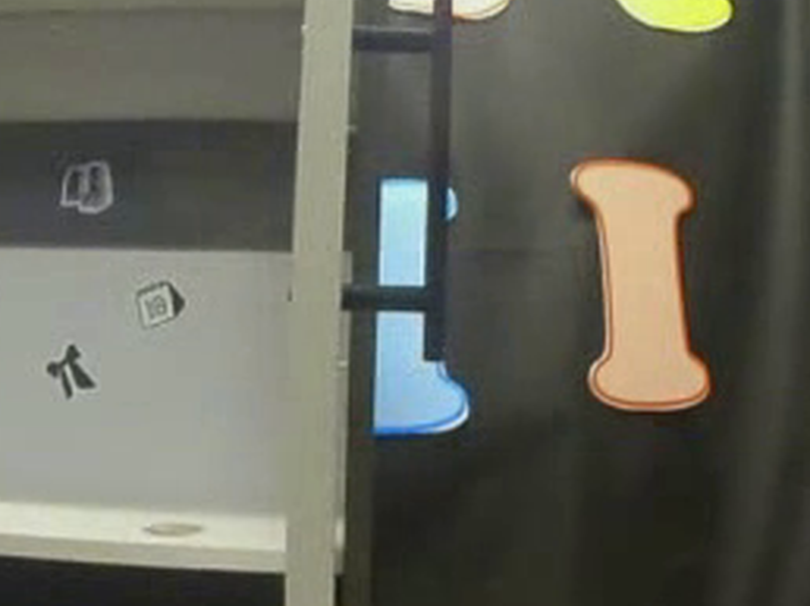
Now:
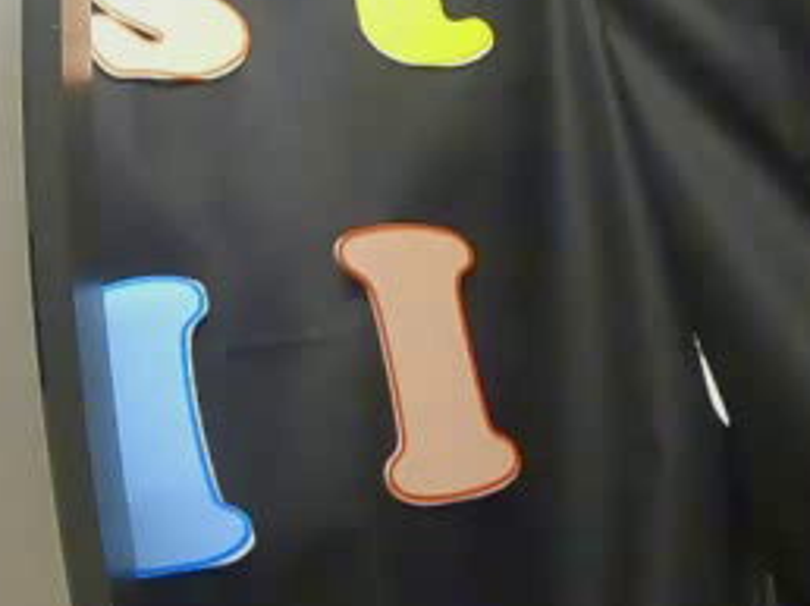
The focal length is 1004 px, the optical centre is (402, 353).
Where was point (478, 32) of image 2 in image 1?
[718, 4]
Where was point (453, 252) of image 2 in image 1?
[675, 193]
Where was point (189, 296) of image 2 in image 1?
[439, 201]
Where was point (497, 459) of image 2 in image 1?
[690, 379]
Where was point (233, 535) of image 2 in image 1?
[452, 408]
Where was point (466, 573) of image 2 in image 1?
[650, 474]
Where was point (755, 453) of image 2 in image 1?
out of view
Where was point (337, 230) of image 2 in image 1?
[575, 161]
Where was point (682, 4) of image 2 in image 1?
out of view
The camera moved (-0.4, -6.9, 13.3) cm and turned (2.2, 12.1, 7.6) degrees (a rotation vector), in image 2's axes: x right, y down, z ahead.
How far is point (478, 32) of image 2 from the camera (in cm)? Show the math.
Same point in image 1: (718, 4)
Lens distortion: too large to triangulate
Estimated depth ≈ 114.0 cm
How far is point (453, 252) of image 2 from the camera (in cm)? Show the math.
Same point in image 1: (675, 193)
Lens distortion: too large to triangulate
Estimated depth ≈ 101.5 cm
